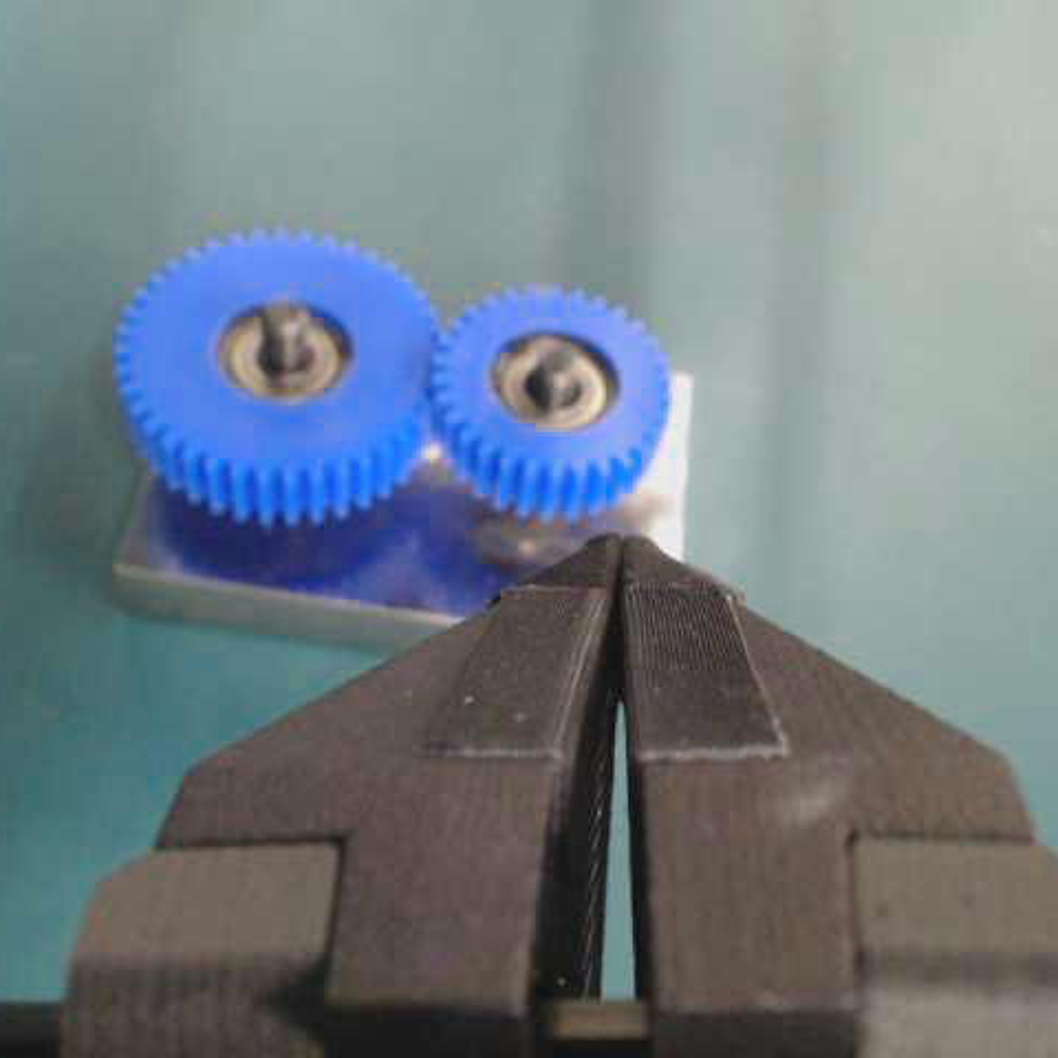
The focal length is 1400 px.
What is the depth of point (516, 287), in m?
0.480
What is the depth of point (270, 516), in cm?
35.7
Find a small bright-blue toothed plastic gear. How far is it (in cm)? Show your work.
Pixel: (252, 457)
Opposite edges: (116, 358), (425, 396)
Apparent size = √((425 - 116)² + (396 - 358)²) = 311 px
Real size ≈ 7.9 cm
Distance from the camera = focal length × real size / apparent size = 1400 × 7.9 / 311 = 35.6 cm
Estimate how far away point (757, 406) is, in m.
0.473
